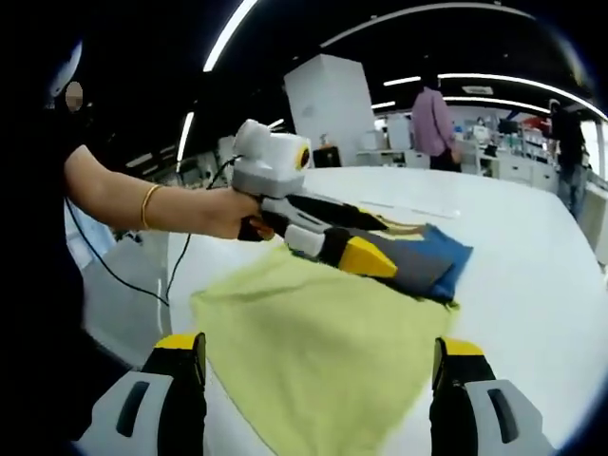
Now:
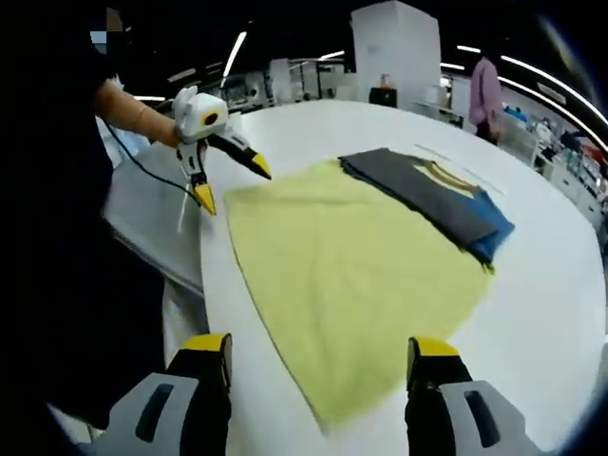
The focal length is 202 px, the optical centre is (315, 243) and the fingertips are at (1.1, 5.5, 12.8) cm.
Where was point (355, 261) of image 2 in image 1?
[316, 345]
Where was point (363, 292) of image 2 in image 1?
[328, 373]
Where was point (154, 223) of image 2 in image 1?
[132, 332]
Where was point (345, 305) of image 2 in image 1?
[313, 390]
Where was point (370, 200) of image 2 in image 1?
[323, 279]
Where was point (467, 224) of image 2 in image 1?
[421, 271]
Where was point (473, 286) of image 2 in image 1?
[436, 331]
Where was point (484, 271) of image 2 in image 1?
[446, 310]
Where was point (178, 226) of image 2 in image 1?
[154, 333]
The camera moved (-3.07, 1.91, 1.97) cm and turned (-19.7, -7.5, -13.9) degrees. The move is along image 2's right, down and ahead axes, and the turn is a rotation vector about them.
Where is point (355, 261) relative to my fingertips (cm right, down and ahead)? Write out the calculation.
Same point in image 1: (316, 345)
Lens distortion: too large to triangulate
Estimated depth: about 20.5 cm
Right of the camera = (x - centre x) * depth / focal length = (355 - 315) * 20.5 / 202 = 4.1 cm
Down from the camera = (y - centre y) * depth / focal length = (261 - 243) * 20.5 / 202 = 1.8 cm
From the fingertips = (right, down, depth) - fingertips = (4.1, 1.8, 20.5) - (1.1, 5.5, 12.8) = (3.0, -3.7, 7.7) cm
Between the fingers? no
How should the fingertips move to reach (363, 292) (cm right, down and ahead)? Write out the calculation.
Same point in image 1: (328, 373)
Lens distortion: too large to triangulate
Estimated depth: about 17.9 cm
Right of the camera: about 4.4 cm
Down from the camera: about 4.4 cm
From the fingertips = (right, down, depth) - fingertips = (4.4, 4.4, 17.9) - (1.1, 5.5, 12.8) = (3.3, -1.1, 5.1) cm
Between the fingers? no
